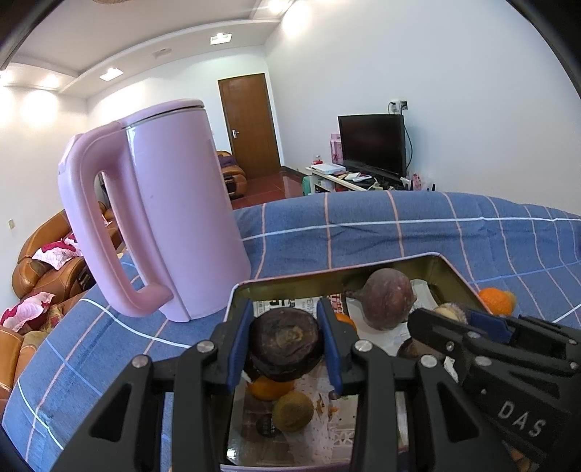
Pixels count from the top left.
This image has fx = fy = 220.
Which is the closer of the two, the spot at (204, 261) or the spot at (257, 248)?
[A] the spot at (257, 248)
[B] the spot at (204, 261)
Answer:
B
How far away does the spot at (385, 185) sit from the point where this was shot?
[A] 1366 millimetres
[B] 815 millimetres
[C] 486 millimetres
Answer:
A
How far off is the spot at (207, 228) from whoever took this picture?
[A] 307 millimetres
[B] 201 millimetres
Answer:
B
